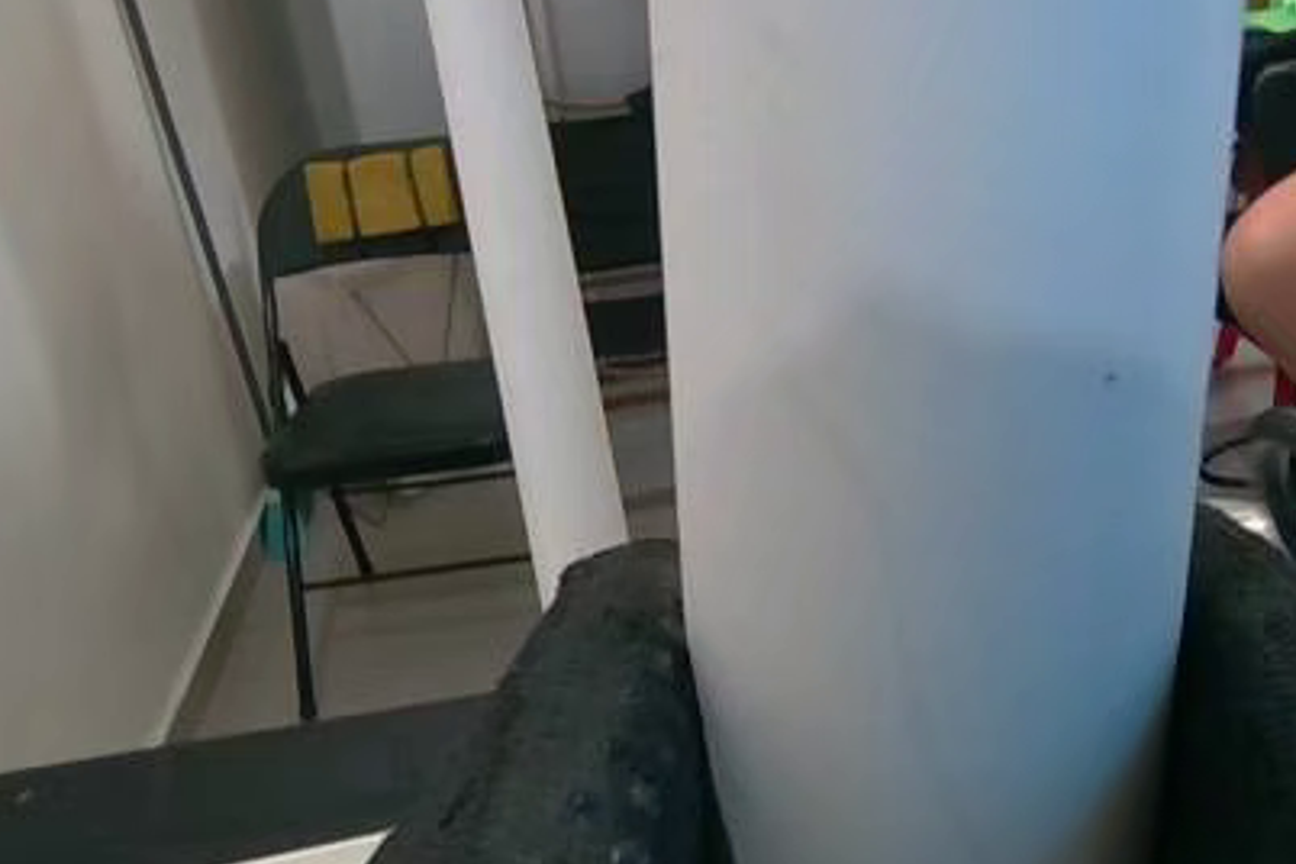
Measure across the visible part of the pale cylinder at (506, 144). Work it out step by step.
Actual span ~ 2.8 cm
Opposite edges: (456, 154), (545, 137)
Apparent span = sqrt((545 - 456)**2 + (154 - 137)**2) = 91 px
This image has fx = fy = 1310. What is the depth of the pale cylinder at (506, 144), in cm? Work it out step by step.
Distance from the camera = focal length * actual span / apparent span = 1310 * 2.8 / 91 = 40.3 cm
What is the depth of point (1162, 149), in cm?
6.4
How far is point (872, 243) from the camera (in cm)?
6.2
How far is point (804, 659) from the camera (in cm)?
7.0
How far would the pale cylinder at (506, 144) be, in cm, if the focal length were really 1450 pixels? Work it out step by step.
Distance from the camera = focal length * actual span / apparent span = 1450 * 2.8 / 91 = 44.6 cm
